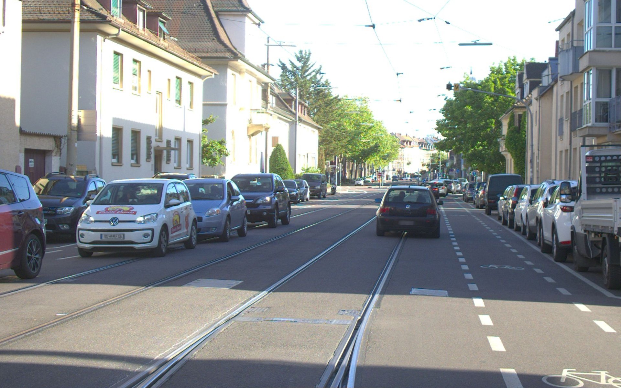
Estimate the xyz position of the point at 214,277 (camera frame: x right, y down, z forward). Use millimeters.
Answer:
(-1401, 1294, 16556)

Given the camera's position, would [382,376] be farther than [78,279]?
No

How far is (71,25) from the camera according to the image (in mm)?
39744

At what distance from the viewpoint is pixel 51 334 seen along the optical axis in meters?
10.5

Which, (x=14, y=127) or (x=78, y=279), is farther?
(x=14, y=127)

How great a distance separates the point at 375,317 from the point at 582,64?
3550 centimetres

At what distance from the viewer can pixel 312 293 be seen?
48.6ft

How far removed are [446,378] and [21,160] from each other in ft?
82.5

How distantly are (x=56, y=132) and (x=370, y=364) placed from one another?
1054 inches

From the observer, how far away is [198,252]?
851 inches

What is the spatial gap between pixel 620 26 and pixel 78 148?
20.1m

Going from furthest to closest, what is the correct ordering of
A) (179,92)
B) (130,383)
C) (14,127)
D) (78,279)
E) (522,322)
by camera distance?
1. (179,92)
2. (14,127)
3. (78,279)
4. (522,322)
5. (130,383)

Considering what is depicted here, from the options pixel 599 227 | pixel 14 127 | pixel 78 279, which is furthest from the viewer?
pixel 14 127

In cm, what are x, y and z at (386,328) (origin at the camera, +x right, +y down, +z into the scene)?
(80, 142, 1137)

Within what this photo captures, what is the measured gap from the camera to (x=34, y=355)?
926 cm

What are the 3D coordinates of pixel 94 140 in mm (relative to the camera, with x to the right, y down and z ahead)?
(-7701, -1766, 39934)

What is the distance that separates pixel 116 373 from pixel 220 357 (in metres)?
1.14

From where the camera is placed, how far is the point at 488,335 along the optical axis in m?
11.3

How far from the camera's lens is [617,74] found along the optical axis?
138ft

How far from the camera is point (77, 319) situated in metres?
11.5

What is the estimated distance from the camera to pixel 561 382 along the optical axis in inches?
343

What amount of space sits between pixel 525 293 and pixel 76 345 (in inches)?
310

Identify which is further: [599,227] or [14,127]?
[14,127]
